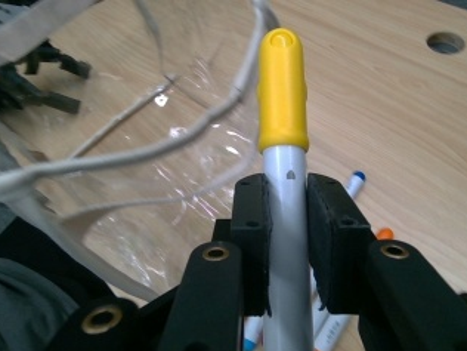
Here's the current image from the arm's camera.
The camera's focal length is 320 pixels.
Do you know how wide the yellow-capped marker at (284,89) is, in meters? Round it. Approximately 0.02 meters.
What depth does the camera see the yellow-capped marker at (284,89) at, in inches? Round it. Approximately 5 inches.
